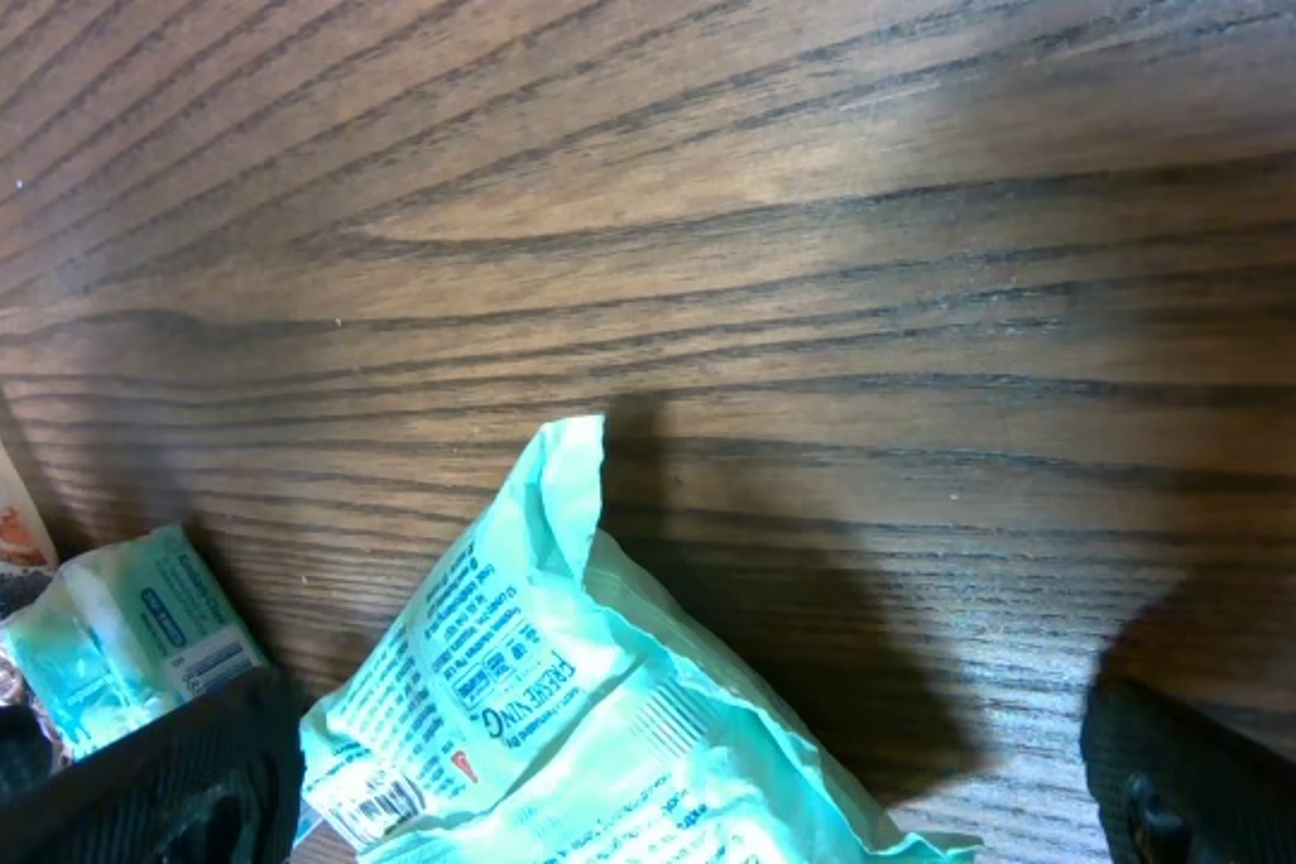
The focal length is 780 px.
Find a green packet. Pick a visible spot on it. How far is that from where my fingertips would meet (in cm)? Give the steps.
Where the fingertips would meet: at (716, 713), depth ≈ 9.5 cm
Green packet: at (130, 639), depth ≈ 16.1 cm
Ahead = object depth - fingertip depth = 16.1 - 9.5 = 6.6 cm
Right of the fingertips ≈ -12.2 cm
Down from the fingertips ≈ 0.9 cm
Distance = √(ahead² + right² + down²) = √(6.6² + (-12.2)² + 0.9²) = 13.9 cm
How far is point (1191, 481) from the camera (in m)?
0.085
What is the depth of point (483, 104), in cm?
11.0
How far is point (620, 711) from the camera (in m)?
0.093
